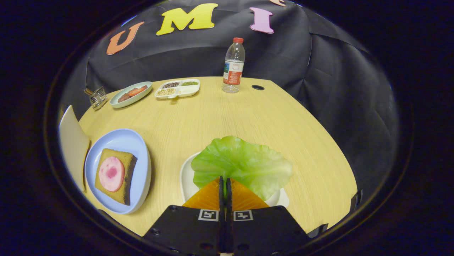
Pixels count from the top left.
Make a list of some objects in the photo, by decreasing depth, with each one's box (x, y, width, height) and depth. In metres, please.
- white divided tray: [155, 79, 45, 20], 0.361 m
- clear plastic bottle: [222, 37, 23, 56], 0.285 m

